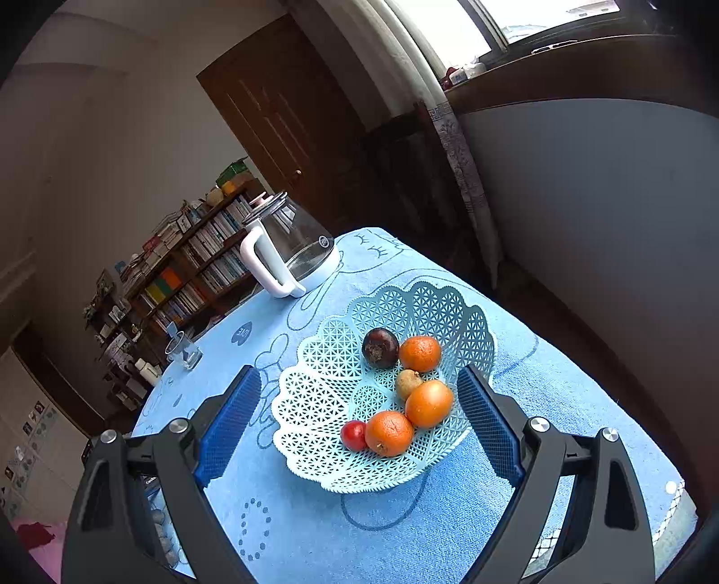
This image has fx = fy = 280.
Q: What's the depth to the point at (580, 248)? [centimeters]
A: 58.6 centimeters
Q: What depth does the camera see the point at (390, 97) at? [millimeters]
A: 932 millimeters
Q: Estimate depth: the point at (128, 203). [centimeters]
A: 163.3 centimeters
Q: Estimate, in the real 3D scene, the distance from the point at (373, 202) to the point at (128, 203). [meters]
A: 2.051 meters
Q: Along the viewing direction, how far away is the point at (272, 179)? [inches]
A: 69.2 inches
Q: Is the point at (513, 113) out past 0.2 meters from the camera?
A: Yes
